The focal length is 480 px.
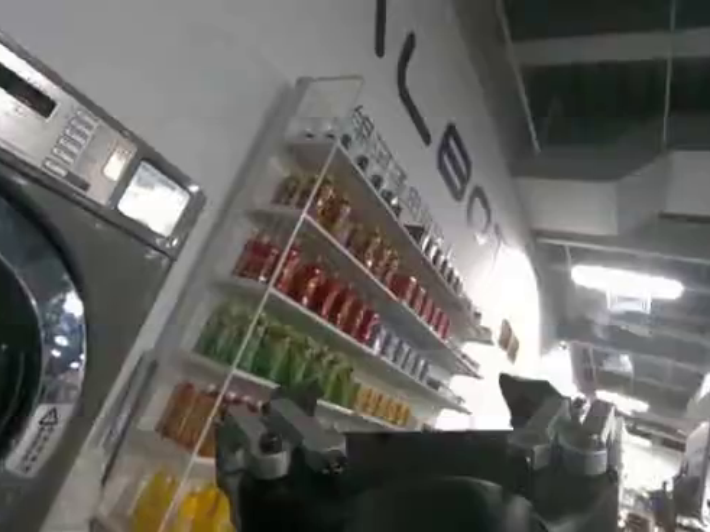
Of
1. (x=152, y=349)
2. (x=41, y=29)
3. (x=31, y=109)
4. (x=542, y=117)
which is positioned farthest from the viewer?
(x=542, y=117)

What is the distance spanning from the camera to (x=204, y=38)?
181.9 centimetres

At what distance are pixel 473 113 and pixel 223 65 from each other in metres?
2.491

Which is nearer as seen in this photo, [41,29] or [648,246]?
[41,29]

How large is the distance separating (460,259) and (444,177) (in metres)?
0.858

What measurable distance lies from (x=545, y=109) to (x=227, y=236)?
159.69 inches

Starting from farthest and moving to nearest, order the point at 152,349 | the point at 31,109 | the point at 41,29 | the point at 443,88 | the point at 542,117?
the point at 542,117 > the point at 443,88 > the point at 152,349 > the point at 41,29 > the point at 31,109

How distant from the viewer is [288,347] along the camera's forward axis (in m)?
2.170

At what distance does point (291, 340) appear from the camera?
220.2 centimetres

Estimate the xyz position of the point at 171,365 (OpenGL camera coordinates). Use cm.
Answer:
(-73.4, -39.9, -197.2)

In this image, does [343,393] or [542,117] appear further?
[542,117]

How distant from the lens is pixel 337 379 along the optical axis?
245.2 centimetres

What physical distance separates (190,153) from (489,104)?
3038 mm

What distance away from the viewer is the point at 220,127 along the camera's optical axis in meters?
1.952

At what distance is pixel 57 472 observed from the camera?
76.1 cm

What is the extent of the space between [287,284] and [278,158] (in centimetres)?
55.3

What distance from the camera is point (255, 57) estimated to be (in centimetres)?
201.5

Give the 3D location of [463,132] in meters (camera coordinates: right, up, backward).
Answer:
(0.866, 1.060, -3.769)

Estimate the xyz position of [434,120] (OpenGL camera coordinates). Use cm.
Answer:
(56.3, 101.8, -335.1)

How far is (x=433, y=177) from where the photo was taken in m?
3.482

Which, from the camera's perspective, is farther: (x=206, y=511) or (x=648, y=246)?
(x=648, y=246)

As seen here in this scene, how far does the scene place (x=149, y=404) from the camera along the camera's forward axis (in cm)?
193.4

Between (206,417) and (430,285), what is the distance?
1.786m
